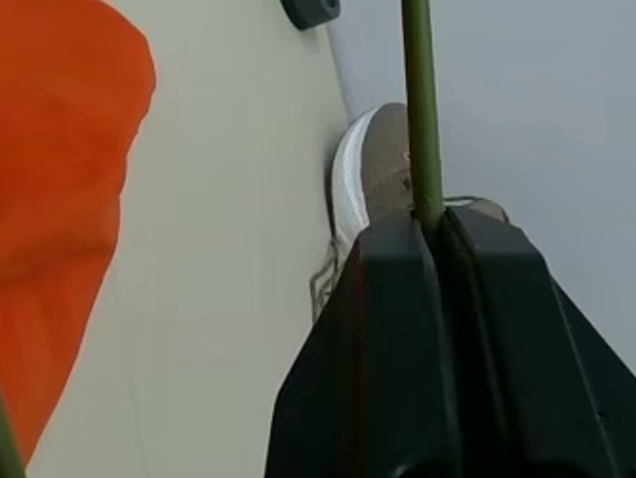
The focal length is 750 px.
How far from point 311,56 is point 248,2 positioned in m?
0.109

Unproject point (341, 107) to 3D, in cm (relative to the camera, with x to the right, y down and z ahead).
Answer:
(2.4, -12.6, 70.3)

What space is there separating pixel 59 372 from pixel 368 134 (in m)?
0.407

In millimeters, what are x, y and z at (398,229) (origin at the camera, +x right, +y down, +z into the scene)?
(10, -1, 86)

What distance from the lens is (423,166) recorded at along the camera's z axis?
0.092 meters

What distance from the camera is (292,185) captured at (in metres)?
0.556

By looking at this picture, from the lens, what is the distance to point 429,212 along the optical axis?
91 mm

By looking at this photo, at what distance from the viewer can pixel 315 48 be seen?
2.196 feet

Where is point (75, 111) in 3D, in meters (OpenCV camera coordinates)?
(-0.093, -0.049, 0.287)

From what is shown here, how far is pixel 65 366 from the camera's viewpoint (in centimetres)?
26.3

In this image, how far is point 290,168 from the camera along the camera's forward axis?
559 millimetres

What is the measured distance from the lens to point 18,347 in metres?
0.245

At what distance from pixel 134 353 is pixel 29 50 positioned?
135mm

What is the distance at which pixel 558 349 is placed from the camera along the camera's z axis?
0.217 ft

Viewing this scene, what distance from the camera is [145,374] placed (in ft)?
1.104
